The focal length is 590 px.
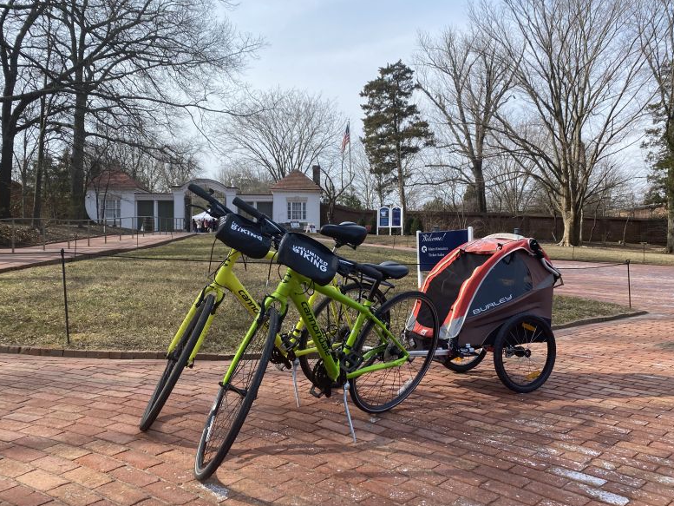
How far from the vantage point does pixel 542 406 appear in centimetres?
453

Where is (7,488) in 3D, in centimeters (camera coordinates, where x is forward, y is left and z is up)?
(287, 163, -116)

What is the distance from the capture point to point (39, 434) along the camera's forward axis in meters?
3.64

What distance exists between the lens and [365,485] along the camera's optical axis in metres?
3.04

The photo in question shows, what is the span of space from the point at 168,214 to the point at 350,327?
138ft

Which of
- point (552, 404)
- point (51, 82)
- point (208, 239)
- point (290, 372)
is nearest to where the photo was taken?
point (552, 404)

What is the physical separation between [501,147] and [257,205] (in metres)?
19.9

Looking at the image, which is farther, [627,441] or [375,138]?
[375,138]

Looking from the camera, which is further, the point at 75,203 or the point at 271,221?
the point at 75,203

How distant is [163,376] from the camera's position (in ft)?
12.4

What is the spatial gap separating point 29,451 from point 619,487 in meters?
3.25

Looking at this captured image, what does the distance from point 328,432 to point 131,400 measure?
1623 mm

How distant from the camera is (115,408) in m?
4.22

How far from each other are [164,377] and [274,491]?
118 cm

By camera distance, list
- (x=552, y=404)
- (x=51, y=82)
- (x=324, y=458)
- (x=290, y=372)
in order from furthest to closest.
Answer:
(x=51, y=82), (x=290, y=372), (x=552, y=404), (x=324, y=458)

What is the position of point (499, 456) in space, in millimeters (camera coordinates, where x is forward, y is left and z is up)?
(3478, -951, -1196)

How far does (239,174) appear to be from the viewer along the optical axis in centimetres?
6945

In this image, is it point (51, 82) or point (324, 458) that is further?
point (51, 82)

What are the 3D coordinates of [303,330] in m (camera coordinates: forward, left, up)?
(4.08, 0.23, -0.53)

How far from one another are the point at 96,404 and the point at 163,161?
17071 mm

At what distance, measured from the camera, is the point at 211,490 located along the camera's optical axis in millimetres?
2916

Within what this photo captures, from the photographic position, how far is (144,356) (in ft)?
20.2

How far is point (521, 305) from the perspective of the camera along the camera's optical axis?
16.3 feet
